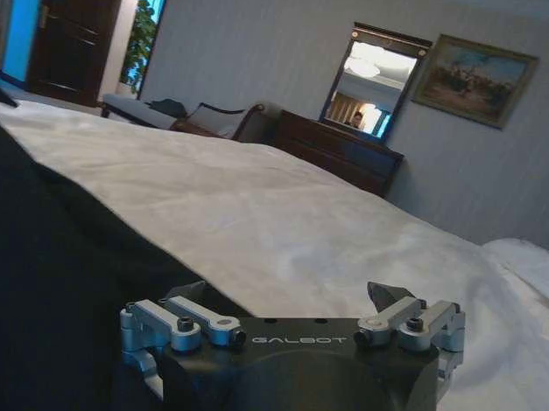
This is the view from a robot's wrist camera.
Looking through the camera, pixel (x=426, y=194) is about 10.6 feet away.
Pixel (x=281, y=16) sits 11.8 feet from the camera.
The 3D distance between pixel (x=292, y=39) and pixel (x=122, y=115) comes to 6.4 feet.
